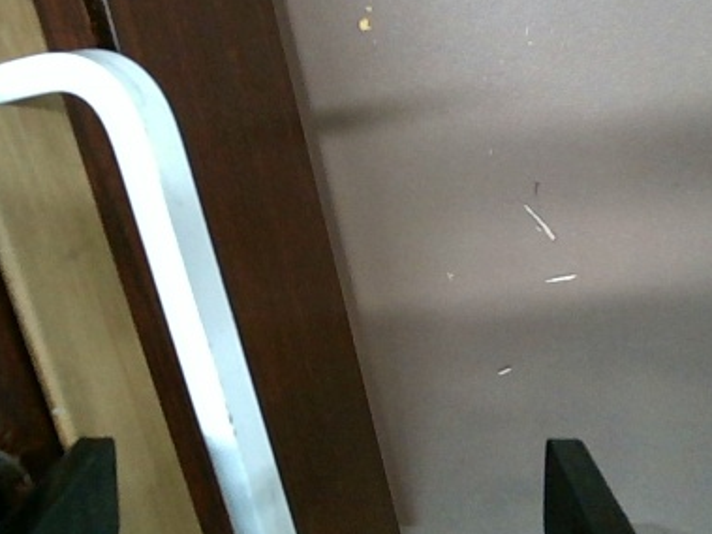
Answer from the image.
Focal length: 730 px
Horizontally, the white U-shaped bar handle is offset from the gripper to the left.
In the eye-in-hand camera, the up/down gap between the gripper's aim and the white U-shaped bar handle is 3.2 inches up.
